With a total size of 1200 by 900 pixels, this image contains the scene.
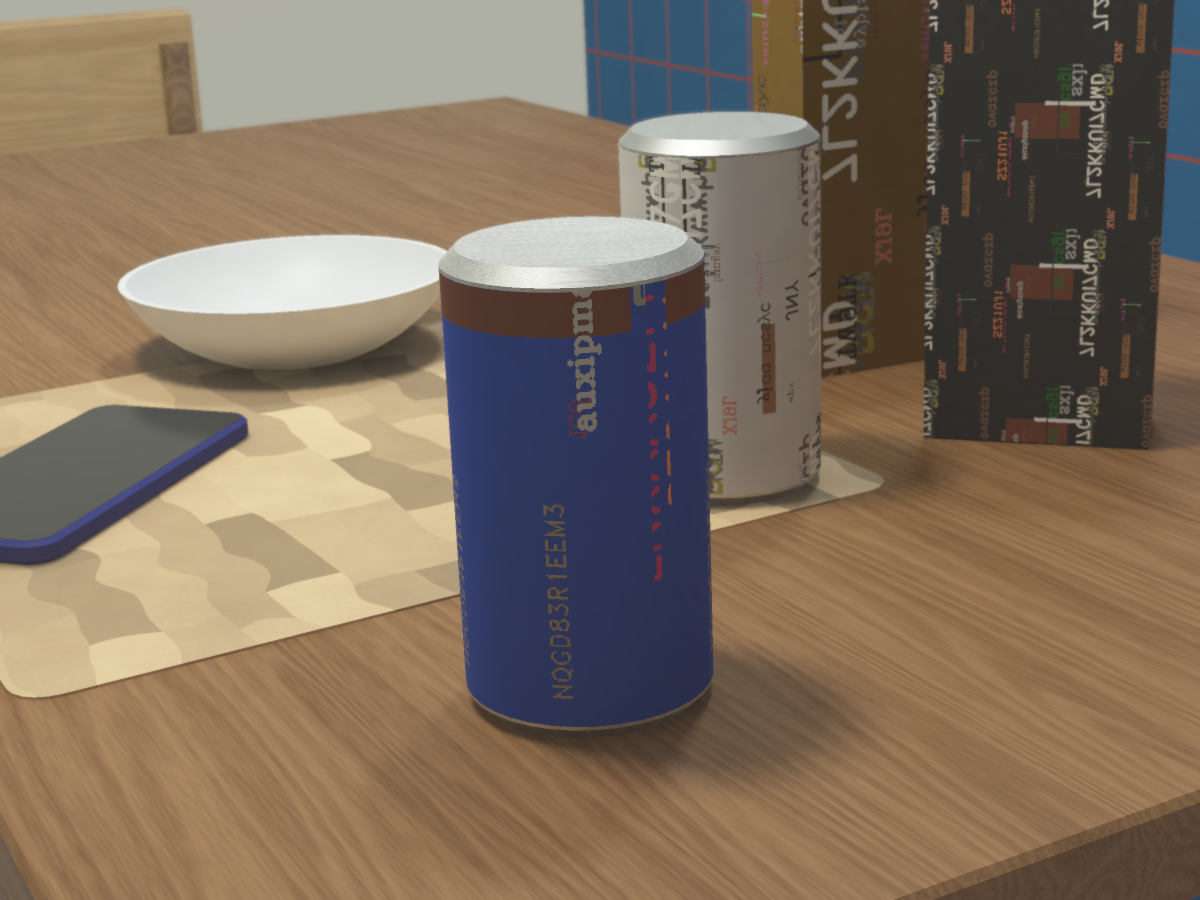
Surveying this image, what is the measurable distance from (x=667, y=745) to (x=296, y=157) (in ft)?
3.04

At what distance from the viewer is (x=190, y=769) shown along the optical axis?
483 millimetres

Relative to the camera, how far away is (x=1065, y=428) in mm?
690

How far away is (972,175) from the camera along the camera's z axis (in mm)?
671

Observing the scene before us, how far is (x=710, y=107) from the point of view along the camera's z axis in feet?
4.81

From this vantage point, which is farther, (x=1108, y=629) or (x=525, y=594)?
(x=1108, y=629)

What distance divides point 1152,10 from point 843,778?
0.31 metres

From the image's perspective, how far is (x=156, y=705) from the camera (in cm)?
51.9

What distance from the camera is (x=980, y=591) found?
0.57 metres

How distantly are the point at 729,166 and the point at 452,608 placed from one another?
16.3cm

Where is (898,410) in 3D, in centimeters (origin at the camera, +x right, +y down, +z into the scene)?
(11.4, -1.5, 74.0)

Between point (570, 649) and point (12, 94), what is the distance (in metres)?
1.49

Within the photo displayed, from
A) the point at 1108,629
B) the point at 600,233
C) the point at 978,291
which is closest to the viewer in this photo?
the point at 600,233

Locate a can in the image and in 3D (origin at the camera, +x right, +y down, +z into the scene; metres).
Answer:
(580, 471), at (-0.005, 0.005, 0.464)

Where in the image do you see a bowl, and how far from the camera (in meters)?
(287, 287), 0.903 meters

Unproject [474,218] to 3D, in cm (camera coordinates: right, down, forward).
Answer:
(-7.2, -13.4, 111.8)

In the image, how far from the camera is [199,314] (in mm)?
782

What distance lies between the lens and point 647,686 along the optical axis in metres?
0.49
